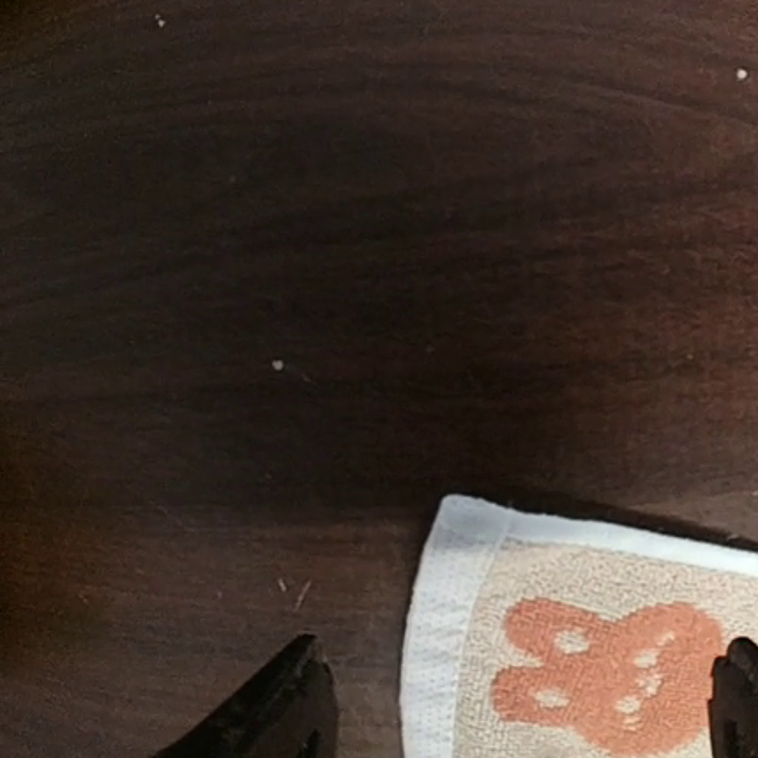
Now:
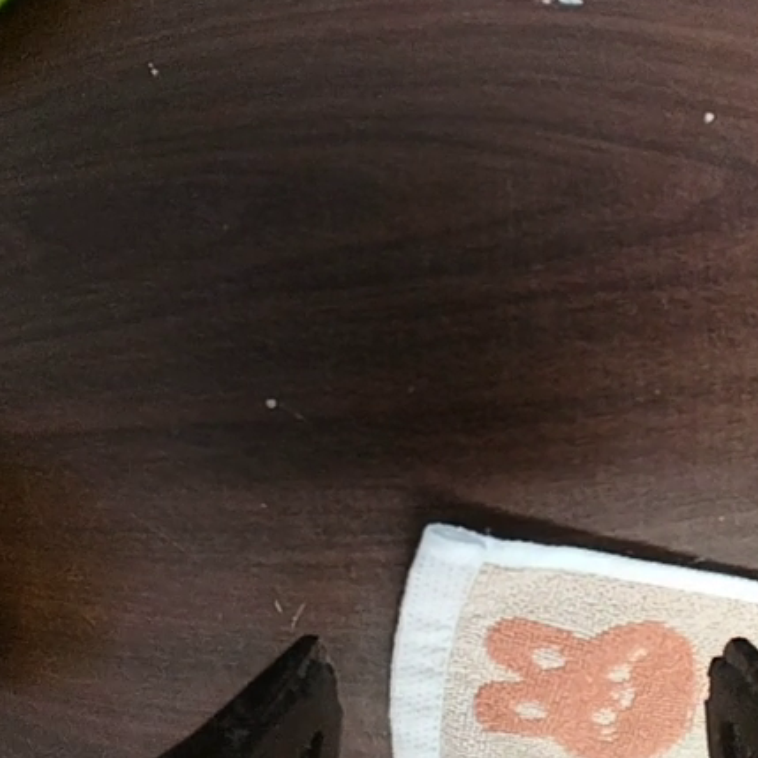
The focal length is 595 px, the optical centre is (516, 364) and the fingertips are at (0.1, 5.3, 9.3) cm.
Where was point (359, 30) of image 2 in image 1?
out of view
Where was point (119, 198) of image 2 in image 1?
[120, 152]
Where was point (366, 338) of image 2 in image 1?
[381, 295]
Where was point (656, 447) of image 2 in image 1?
[689, 416]
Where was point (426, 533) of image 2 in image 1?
[443, 505]
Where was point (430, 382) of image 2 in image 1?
[449, 342]
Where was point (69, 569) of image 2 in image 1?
[61, 545]
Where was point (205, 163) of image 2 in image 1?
[212, 114]
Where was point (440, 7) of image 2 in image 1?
out of view
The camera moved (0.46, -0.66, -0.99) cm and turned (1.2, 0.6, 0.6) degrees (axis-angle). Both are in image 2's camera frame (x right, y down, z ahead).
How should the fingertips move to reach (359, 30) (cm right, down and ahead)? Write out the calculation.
Same point in image 1: out of view, so can't triangulate
Depth by eye ≈ 14.9 cm
Right of the camera ≈ -4.5 cm
Down from the camera ≈ -9.6 cm
Offset = (right, down, depth) - fingertips = (-4.5, -9.6, 14.9) - (0.1, 5.3, 9.3) = (-4.6, -14.9, 5.6) cm
Between the fingers? no
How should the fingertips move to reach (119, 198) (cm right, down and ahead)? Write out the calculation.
Same point in image 1: (120, 152)
Lens distortion: too large to triangulate
Depth by eye ≈ 14.3 cm
Right of the camera ≈ -11.6 cm
Down from the camera ≈ -4.9 cm
Offset = (right, down, depth) - fingertips = (-11.6, -4.9, 14.3) - (0.1, 5.3, 9.3) = (-11.7, -10.2, 5.0) cm
Between the fingers? no
